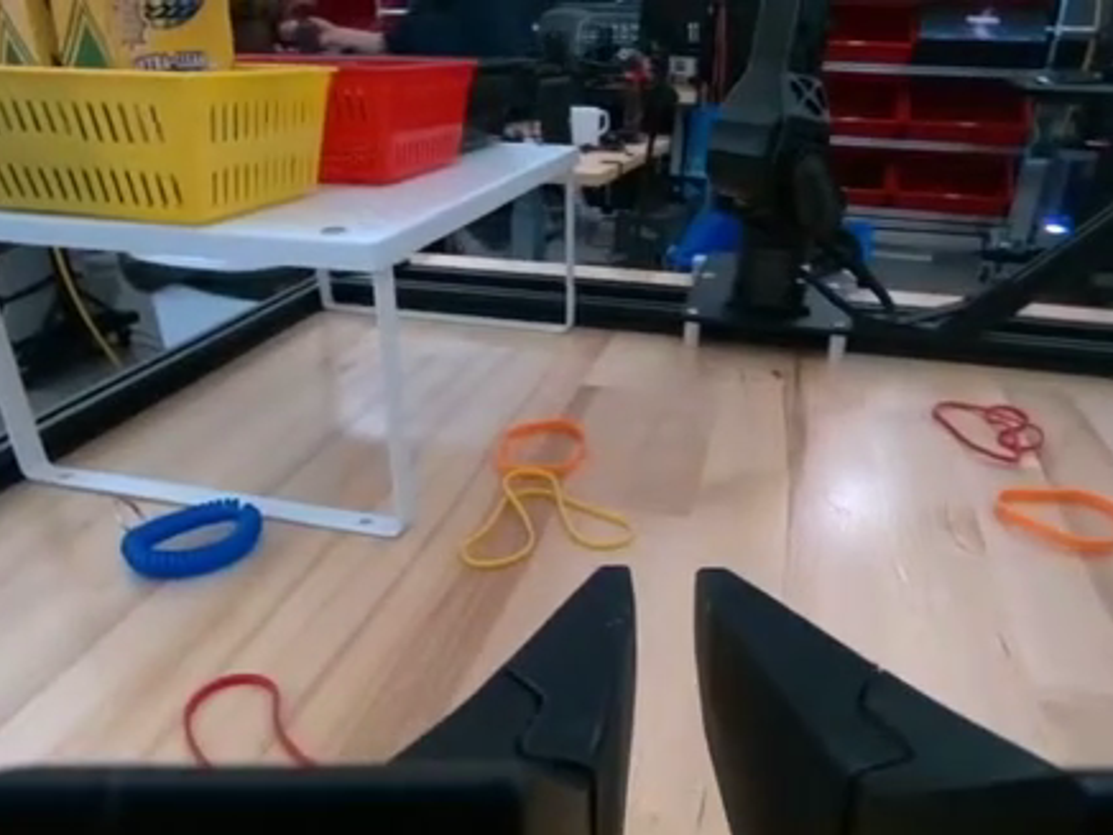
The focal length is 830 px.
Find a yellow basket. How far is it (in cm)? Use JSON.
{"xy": [162, 149], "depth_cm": 31.2}
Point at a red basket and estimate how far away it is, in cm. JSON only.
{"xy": [399, 98], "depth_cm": 41.3}
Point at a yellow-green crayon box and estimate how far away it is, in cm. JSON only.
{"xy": [19, 37], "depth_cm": 31.8}
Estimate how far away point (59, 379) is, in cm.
257.6
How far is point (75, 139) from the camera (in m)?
0.32
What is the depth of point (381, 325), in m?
0.34
